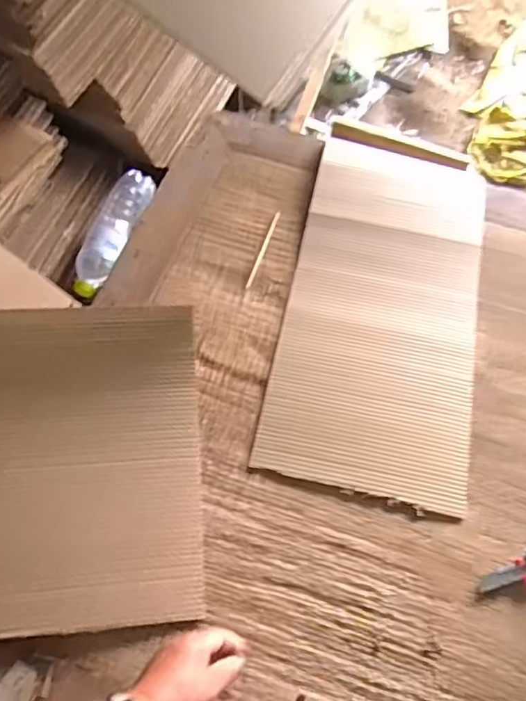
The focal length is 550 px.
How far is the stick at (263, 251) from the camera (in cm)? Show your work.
Opposite edges: (278, 211), (246, 291)
True size: about 14.0 cm
Size in the image = sqrt((278 - 246)^2 + (291 - 211)^2) = 86 px
Depth = focal length * true size / size in the image = 550 * 14.0 / 86 = 89.5 cm
